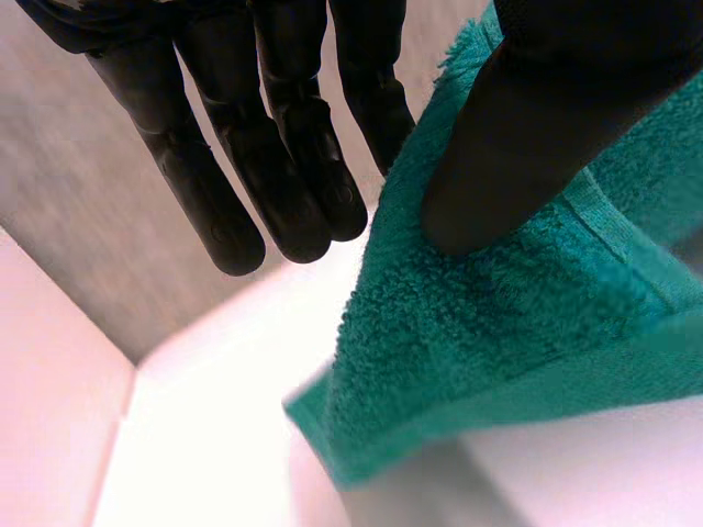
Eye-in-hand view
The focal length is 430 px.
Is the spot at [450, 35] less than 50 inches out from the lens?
Yes.
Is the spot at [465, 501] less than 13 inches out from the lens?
Yes.
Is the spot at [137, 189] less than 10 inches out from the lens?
No.
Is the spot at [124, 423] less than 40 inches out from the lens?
Yes.
